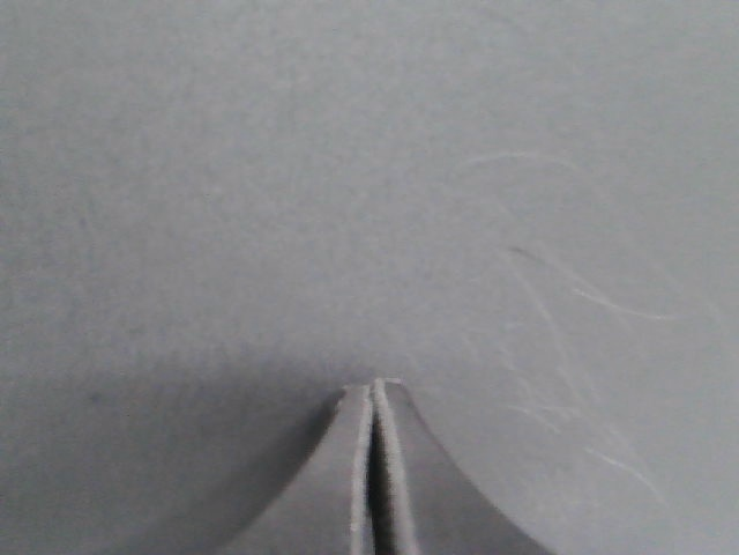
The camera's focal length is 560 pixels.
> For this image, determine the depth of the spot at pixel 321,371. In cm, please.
Roughly 11.3 centimeters.
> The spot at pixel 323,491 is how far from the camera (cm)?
It's about 7.5 centimeters away.
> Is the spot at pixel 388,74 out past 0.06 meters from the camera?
yep
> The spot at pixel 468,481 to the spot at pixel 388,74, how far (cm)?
It's about 8.0 centimeters.
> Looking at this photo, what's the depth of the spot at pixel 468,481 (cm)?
Its depth is about 7.8 centimeters.
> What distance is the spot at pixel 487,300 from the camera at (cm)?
Looks like 12.1 centimeters.
